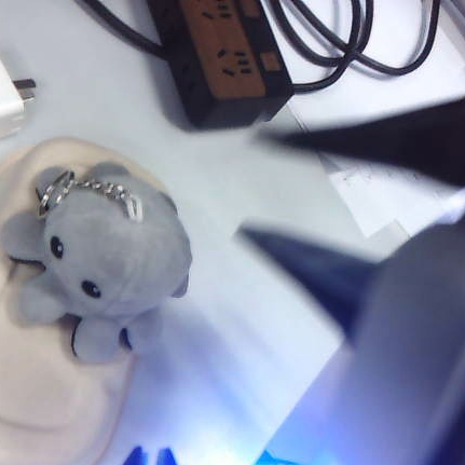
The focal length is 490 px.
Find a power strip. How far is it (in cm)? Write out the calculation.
Location: (232, 81)
Opposite edges: (171, 72), (273, 36)
Apparent span = √((273 - 171)² + (72 - 36)²) = 108 px
True span ≈ 7.5 cm
Distance = focal length × true span / apparent span = 490 × 7.5 / 108 = 34.0 cm
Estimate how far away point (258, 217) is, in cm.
34.2
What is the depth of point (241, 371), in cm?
30.6
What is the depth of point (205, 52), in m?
0.31
